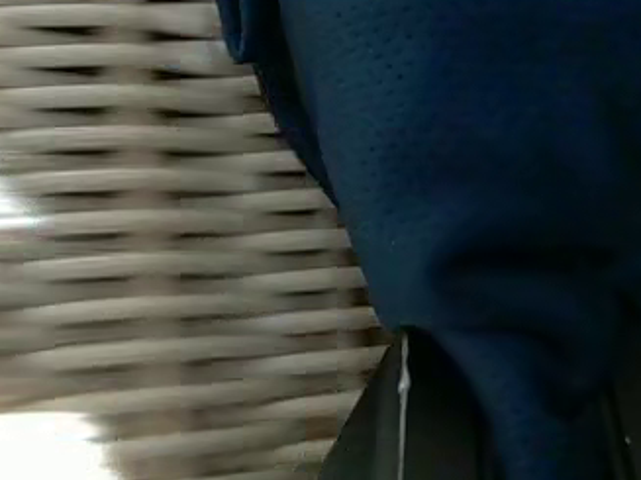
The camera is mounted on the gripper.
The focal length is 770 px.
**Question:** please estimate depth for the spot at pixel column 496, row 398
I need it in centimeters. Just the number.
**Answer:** 8

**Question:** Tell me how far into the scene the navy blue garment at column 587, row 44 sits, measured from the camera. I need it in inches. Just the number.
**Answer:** 3

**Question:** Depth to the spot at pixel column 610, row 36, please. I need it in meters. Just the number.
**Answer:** 0.08

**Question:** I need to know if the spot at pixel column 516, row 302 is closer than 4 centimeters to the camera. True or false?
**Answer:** False

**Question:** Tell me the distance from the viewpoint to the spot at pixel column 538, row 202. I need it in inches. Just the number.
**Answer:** 3

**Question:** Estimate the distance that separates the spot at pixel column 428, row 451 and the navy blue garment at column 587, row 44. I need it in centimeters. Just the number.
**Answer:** 5

